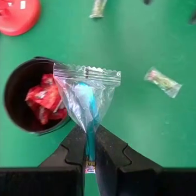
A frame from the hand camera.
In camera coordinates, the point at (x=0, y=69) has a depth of 46.5 centimetres.
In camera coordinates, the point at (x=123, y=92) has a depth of 43.5 centimetres.
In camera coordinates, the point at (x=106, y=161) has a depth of 7.2 centimetres.
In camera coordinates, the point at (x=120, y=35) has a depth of 46.7 centimetres.
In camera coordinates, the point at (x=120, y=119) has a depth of 42.2 centimetres.
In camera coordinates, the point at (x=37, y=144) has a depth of 41.9 centimetres.
